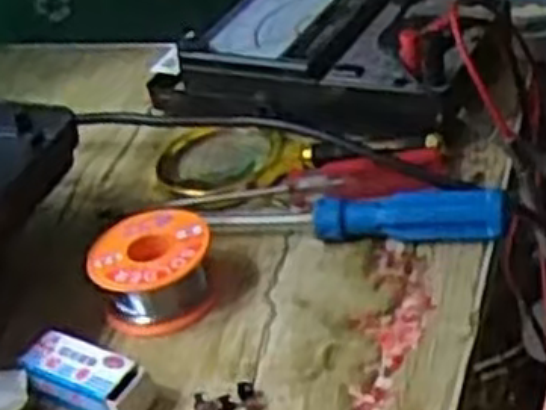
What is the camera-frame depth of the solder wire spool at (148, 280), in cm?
47.2
